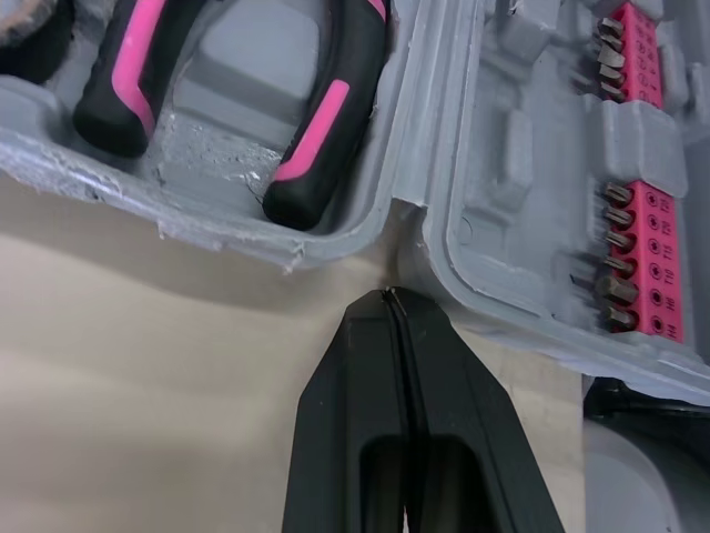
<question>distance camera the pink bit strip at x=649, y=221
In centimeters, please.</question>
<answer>Roughly 12.5 centimeters.</answer>
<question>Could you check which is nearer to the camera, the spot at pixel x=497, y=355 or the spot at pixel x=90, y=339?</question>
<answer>The spot at pixel x=90, y=339 sits closer.</answer>
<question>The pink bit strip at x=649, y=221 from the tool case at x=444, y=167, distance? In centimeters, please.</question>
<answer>~7.3 centimeters</answer>
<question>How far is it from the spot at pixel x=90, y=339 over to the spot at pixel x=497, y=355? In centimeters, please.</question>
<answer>Just about 9.0 centimeters.</answer>
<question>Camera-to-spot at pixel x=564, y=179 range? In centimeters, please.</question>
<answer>It's about 13.1 centimeters away.</answer>
